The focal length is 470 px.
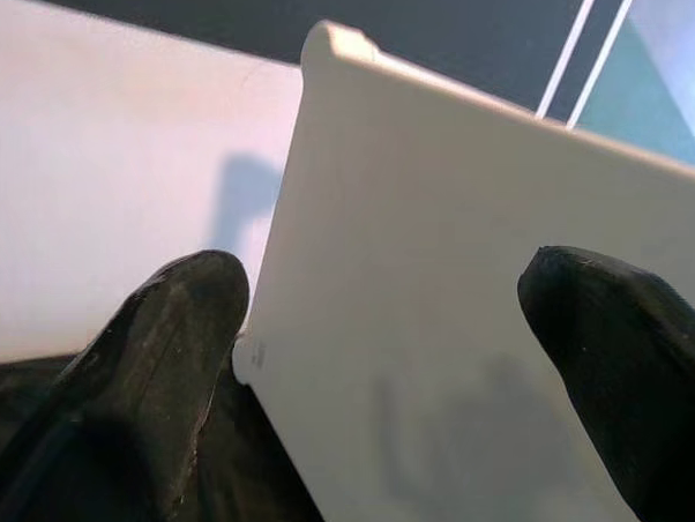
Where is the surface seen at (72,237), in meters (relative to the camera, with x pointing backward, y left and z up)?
(-0.493, 0.290, 0.025)

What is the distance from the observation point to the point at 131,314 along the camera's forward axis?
2.75 inches

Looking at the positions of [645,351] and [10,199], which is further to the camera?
[10,199]

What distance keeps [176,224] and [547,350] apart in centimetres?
50.0

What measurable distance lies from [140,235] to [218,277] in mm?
481

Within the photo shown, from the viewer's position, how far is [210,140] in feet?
1.649

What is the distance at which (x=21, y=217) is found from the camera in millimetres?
463

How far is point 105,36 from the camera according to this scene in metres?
0.417

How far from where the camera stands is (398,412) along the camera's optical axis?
0.289m

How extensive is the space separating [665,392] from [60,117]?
50.5 cm

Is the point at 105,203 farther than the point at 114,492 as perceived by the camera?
Yes

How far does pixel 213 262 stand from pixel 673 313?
0.077m

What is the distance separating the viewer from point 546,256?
95 millimetres

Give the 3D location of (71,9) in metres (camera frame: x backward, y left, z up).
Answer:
(-0.397, 0.236, 0.215)

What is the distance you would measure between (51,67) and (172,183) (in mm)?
149

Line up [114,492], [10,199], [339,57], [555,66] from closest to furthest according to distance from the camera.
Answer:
[114,492] < [339,57] < [10,199] < [555,66]

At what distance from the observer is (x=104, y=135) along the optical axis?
458 millimetres

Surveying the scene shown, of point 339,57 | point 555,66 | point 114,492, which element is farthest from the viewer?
point 555,66

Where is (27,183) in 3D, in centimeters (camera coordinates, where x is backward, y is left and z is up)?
(-44.9, 30.8, 7.5)

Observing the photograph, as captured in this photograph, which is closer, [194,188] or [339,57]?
[339,57]

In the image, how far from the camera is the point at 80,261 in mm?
509

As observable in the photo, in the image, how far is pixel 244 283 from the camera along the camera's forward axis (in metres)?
0.104

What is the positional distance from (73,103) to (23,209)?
4.66 inches
